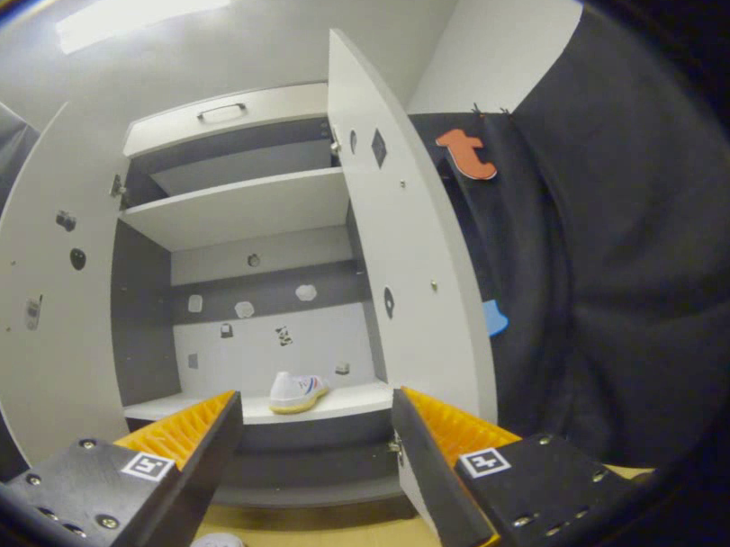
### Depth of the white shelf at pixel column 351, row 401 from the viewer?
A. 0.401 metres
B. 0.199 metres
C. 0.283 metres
A

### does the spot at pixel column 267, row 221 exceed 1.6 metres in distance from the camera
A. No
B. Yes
A

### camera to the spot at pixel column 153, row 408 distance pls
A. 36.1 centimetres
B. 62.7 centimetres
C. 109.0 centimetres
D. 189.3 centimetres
A

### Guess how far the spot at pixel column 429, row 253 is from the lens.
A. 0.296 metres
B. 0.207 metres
B

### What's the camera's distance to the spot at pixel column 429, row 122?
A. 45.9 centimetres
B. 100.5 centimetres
B

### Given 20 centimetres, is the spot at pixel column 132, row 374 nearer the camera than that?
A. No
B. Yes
A

